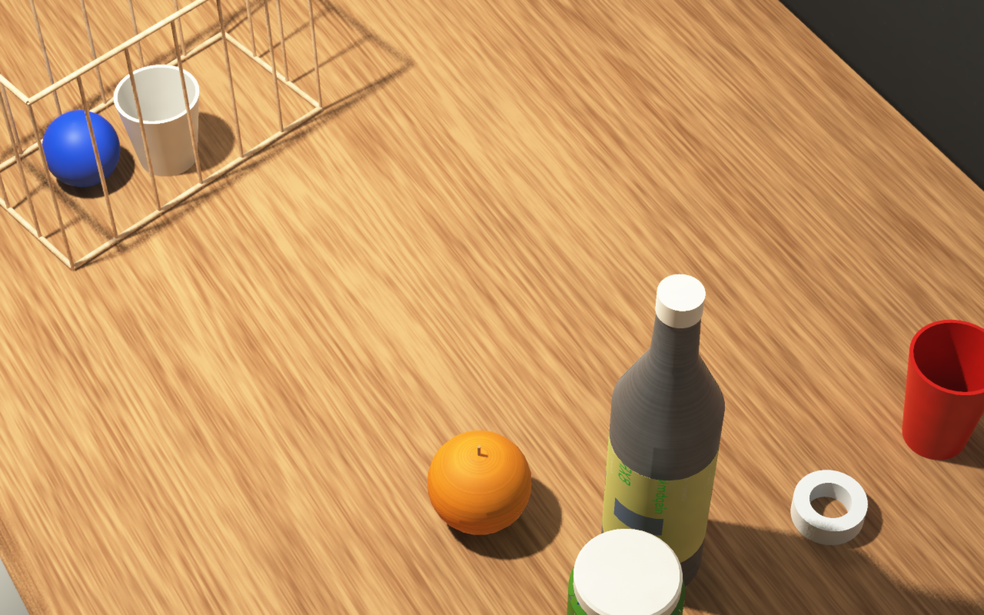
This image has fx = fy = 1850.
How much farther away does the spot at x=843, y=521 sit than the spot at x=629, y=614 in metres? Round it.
0.2 m
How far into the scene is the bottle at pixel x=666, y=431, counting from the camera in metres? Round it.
1.2 m
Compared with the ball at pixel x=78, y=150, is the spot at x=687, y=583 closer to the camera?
yes
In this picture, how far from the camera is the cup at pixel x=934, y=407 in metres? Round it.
1.4 m
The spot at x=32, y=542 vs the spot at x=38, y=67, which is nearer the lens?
the spot at x=32, y=542
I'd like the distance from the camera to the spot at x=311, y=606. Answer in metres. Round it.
1.4 m
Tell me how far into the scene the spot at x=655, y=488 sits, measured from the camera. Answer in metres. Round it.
1.3 m
